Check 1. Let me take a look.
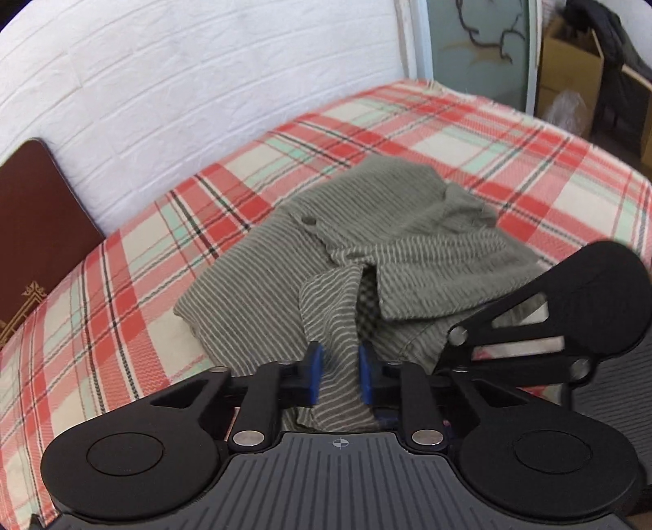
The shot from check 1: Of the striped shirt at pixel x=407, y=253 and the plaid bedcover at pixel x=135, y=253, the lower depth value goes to the striped shirt.
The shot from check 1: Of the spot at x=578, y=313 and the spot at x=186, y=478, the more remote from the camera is the spot at x=578, y=313.
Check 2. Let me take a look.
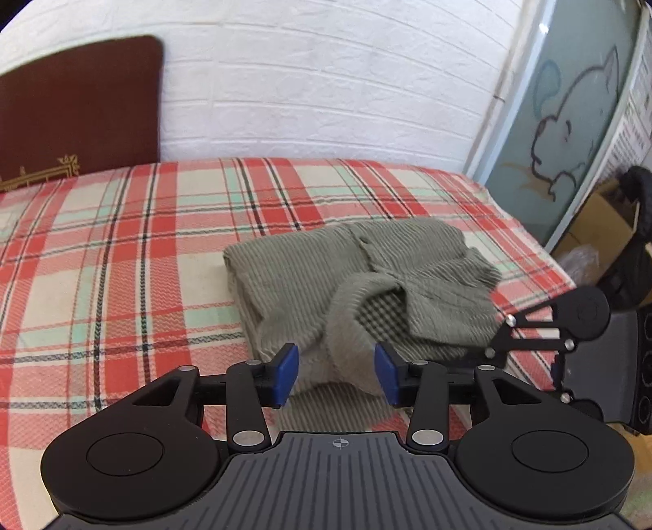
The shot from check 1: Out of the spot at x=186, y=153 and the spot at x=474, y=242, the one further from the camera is the spot at x=186, y=153.
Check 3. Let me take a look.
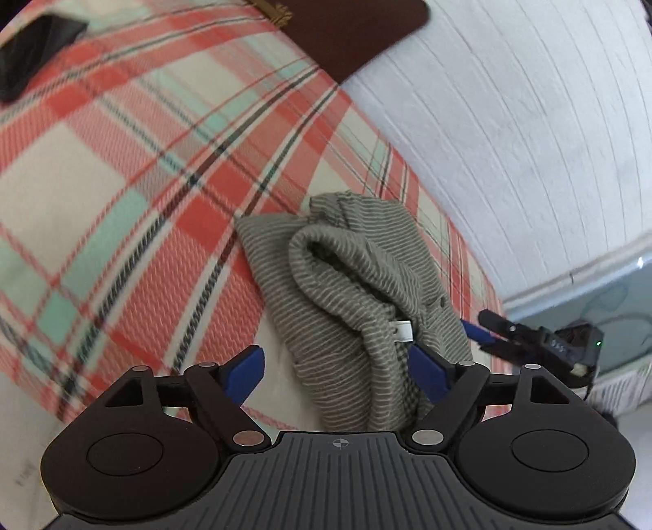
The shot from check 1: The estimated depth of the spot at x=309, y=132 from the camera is 46.3 cm.
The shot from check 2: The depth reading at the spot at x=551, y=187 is 103.8 cm.
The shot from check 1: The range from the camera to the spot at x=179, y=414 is 6.4 cm.
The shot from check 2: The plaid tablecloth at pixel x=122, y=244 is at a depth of 30.3 cm.
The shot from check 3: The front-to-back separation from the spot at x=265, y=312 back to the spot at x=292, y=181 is 8.0 cm.
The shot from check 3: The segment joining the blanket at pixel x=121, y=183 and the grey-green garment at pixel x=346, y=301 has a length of 16.9 cm.
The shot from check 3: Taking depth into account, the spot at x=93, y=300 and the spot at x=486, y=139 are 69.0 cm apart.
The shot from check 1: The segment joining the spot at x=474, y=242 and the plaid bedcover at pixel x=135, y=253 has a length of 41.7 cm.
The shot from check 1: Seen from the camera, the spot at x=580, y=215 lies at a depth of 25.5 cm.
